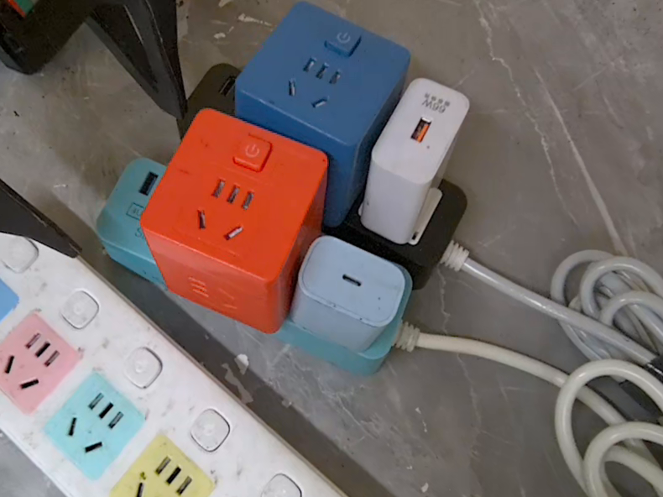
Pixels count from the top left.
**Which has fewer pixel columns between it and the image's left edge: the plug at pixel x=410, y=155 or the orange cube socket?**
the orange cube socket

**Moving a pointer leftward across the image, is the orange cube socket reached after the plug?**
yes

